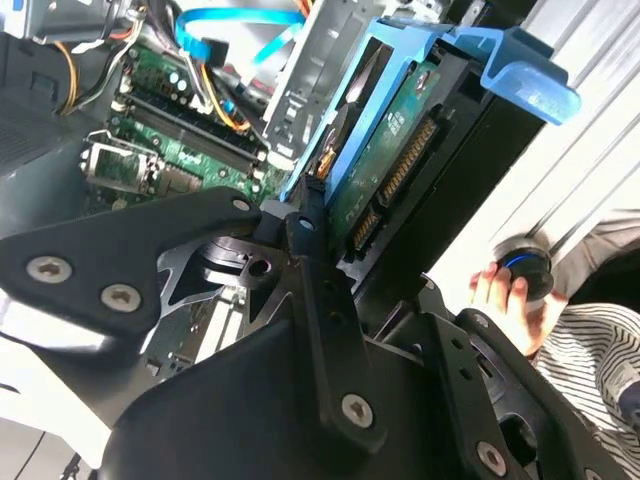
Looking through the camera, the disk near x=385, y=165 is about 11.5 centimetres away.
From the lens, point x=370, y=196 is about 11.6 centimetres away.
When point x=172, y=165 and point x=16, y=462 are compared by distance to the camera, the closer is point x=172, y=165.
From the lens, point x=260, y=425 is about 6.1 centimetres away.
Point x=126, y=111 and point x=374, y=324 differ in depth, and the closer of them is point x=374, y=324.
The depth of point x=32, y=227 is 36.5 centimetres.
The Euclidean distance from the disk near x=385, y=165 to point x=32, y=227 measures 38.0 centimetres.
